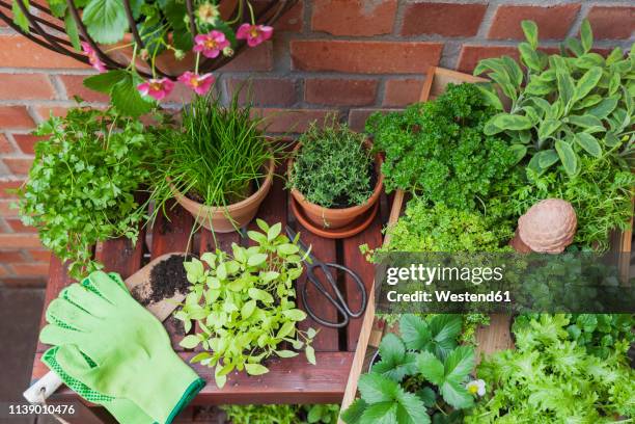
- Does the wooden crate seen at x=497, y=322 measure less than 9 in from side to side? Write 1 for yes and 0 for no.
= 0
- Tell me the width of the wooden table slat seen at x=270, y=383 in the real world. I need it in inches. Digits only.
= 2.0
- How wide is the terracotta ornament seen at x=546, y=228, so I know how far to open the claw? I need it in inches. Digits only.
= 2.9
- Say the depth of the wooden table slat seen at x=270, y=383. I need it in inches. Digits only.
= 46.3
